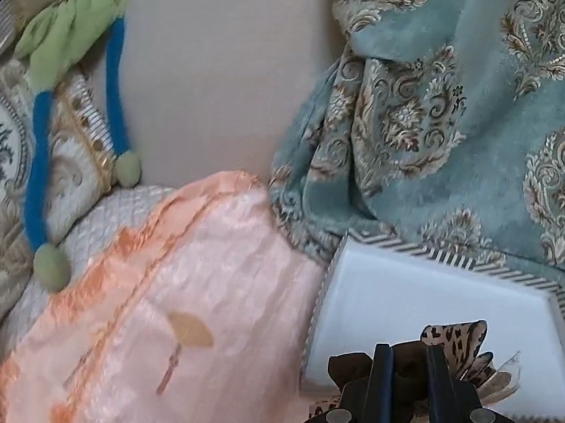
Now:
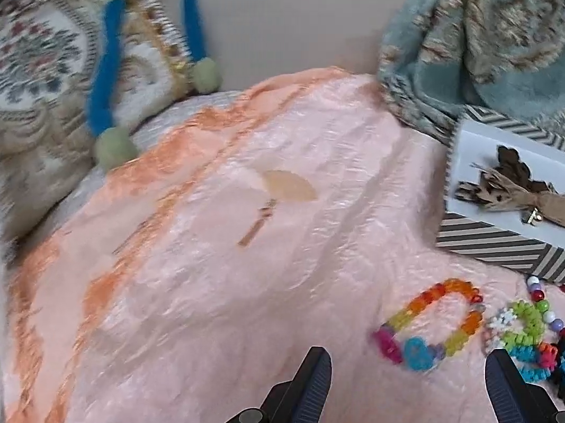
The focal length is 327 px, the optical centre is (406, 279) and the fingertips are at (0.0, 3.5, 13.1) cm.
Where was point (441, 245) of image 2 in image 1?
[304, 396]
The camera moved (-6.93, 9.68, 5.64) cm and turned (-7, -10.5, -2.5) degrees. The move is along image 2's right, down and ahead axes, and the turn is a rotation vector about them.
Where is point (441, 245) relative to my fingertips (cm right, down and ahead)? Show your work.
In image 1: (304, 396)
Lens distortion: too large to triangulate
Depth by eye: about 24.5 cm
Right of the camera = (x - centre x) * depth / focal length = (441 - 406) * 24.5 / 327 = 2.6 cm
Down from the camera = (y - centre y) * depth / focal length = (245 - 279) * 24.5 / 327 = -2.5 cm
Offset = (right, down, depth) - fingertips = (2.6, -2.5, 24.5) - (0.0, 3.5, 13.1) = (2.6, -6.0, 11.4) cm
Between the fingers? no
